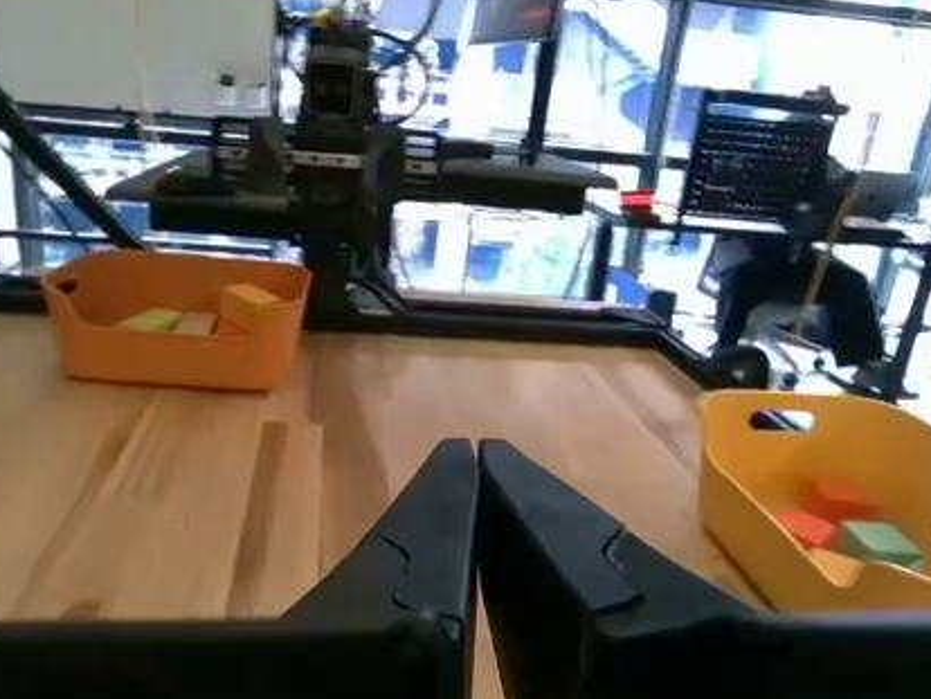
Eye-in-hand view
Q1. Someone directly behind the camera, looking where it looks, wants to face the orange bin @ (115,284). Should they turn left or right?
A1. left

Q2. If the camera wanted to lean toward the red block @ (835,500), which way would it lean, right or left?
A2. right

